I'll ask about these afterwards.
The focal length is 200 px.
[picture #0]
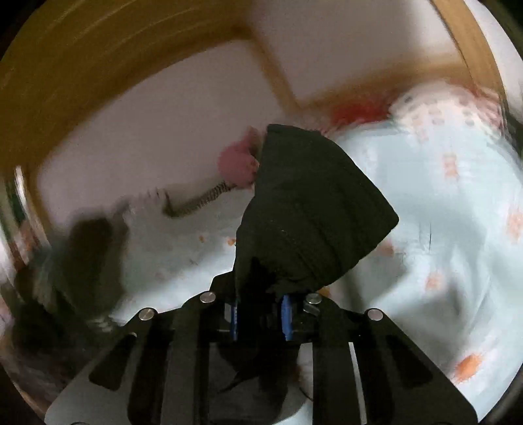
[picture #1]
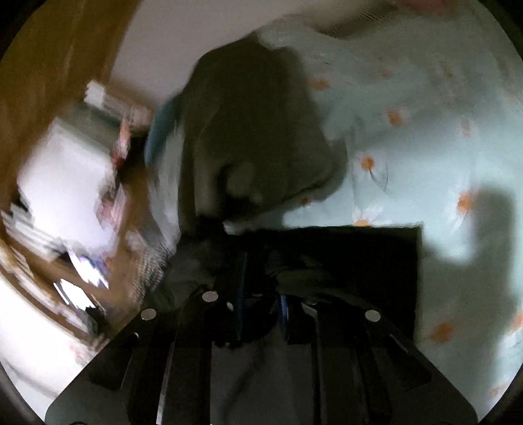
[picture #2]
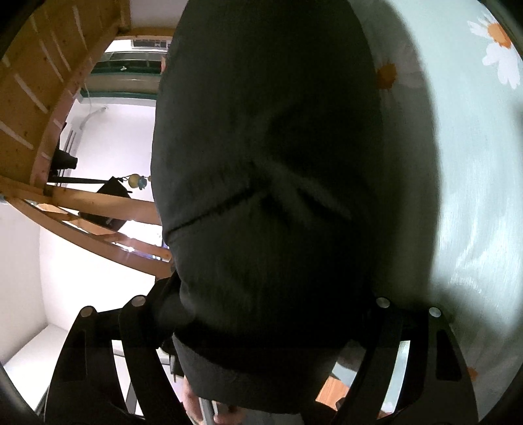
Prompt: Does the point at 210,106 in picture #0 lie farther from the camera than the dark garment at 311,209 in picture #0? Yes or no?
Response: yes

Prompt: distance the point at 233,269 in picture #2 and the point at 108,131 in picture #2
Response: 273.4 centimeters

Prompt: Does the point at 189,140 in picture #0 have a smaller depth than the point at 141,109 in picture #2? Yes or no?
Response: yes

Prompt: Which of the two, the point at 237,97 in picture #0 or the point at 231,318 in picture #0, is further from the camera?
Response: the point at 237,97 in picture #0

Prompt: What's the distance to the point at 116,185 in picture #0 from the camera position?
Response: 100.1 centimeters

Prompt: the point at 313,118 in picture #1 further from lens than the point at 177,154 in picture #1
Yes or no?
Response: no

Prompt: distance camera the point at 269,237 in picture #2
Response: 6.0 centimeters

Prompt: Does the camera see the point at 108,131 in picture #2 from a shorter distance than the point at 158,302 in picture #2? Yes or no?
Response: no

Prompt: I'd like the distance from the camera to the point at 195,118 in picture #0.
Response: 106.1 centimeters

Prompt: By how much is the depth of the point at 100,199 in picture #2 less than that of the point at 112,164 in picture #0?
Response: 30.2 centimeters

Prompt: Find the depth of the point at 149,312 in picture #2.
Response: 6.6 centimeters

